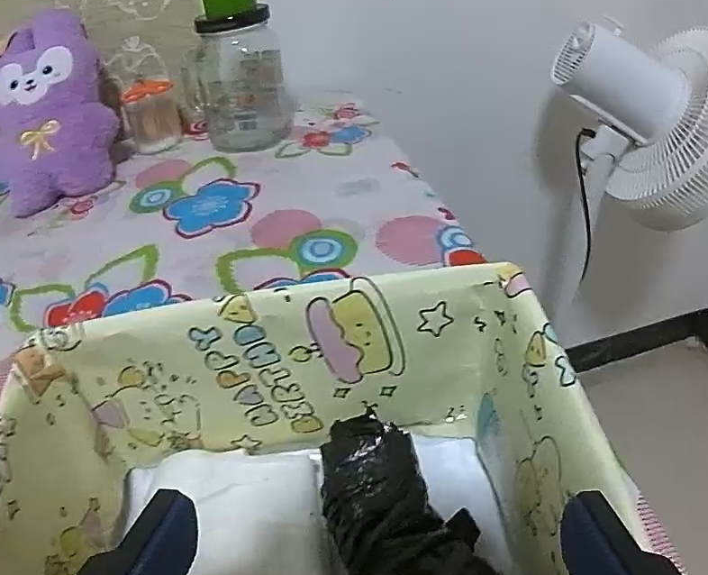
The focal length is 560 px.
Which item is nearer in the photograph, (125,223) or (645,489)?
(125,223)

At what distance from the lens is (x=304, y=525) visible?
0.651 feet

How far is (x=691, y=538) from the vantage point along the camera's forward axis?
2.807 feet

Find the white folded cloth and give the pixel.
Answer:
(239, 555)

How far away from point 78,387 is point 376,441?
122mm

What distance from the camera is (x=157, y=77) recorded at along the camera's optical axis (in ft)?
1.952

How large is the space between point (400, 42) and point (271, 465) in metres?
0.581

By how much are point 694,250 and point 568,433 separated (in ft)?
3.613

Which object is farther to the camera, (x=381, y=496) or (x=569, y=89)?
(x=569, y=89)

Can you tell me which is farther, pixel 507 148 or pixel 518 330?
pixel 507 148

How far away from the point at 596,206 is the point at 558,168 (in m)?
0.160

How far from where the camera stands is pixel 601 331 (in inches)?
43.38

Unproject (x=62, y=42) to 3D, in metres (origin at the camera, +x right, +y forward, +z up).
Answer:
(-0.305, 0.487, 0.265)

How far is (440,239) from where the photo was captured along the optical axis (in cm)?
38.9

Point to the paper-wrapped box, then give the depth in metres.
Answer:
(284, 384), 0.214 metres

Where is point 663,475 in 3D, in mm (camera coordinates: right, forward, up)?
(643, 975, -376)

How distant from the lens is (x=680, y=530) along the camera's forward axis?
873mm

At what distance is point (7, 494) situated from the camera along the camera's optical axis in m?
0.148

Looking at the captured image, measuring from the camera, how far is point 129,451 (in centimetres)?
22.8
